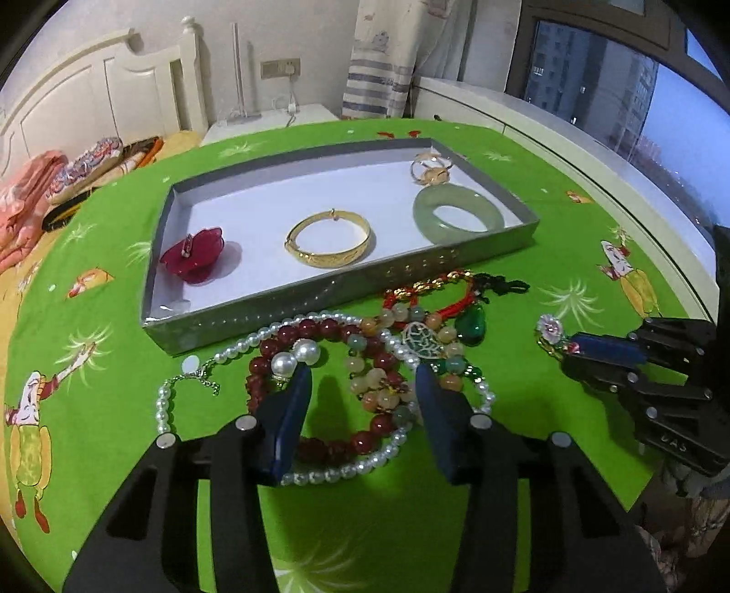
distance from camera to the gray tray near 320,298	15.5 centimeters
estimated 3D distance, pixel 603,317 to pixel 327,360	22.7 centimeters
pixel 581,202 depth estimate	30.7 centimeters
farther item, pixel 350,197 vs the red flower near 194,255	Pixel 350,197
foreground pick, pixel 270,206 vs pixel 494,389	Pixel 494,389
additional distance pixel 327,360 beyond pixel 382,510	4.7 centimeters
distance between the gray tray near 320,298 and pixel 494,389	11.1 centimeters
